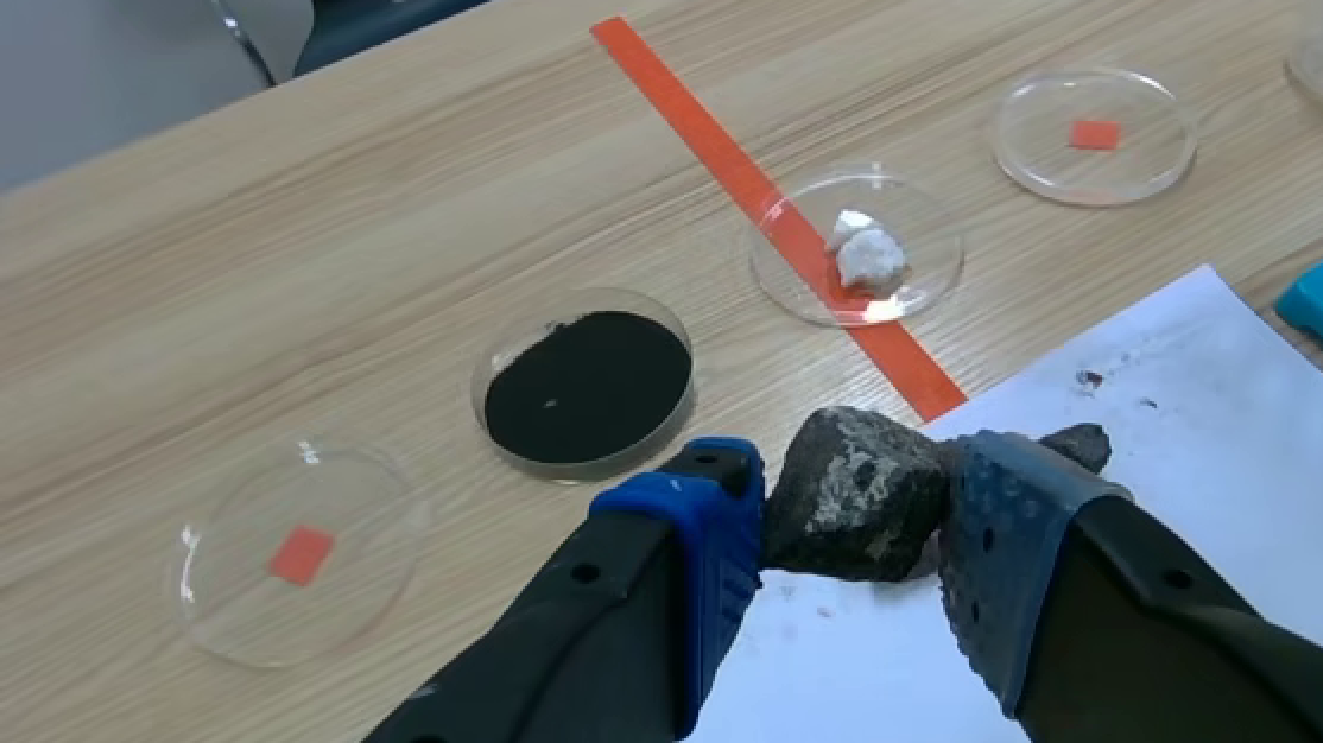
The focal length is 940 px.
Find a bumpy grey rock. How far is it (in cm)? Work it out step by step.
Position in the image: (858, 499)
Endpoints: (777, 482), (941, 509)
Span in the image = √((941 - 777)² + (509 - 482)²) = 166 px
Physical span ≈ 2.4 cm
Depth = focal length × physical span / span in the image = 940 × 2.4 / 166 = 13.6 cm
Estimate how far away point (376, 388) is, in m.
0.380
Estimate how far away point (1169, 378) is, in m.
0.349
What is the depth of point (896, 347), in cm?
36.9
